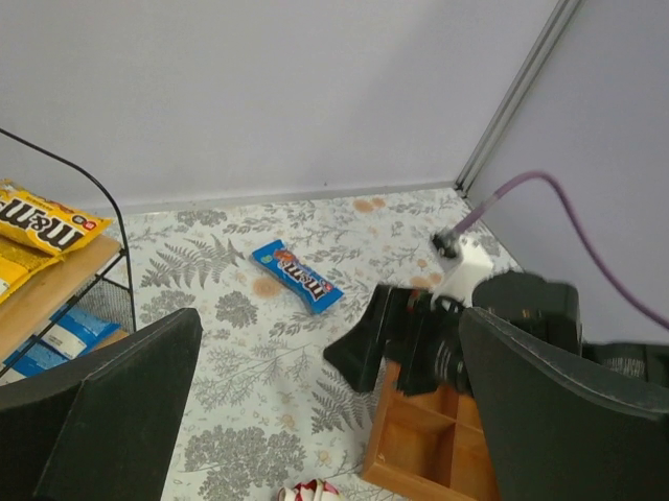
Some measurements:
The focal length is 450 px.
Estimate depth: the spot at column 633, row 208.
A: 1.177m
B: 0.740m
C: 1.871m
B
Distance of the spot at column 295, row 435 from the lens?
A: 1.534m
B: 0.894m
C: 0.521m
D: 0.303m
C
Quick sanity check: the spot at column 280, row 260 more than 0.31m out from the camera?
A: Yes
B: No
A
I need to know which of the spot at column 578, row 190 and the spot at column 569, row 356 is farther from the camera.
A: the spot at column 569, row 356
B: the spot at column 578, row 190
B
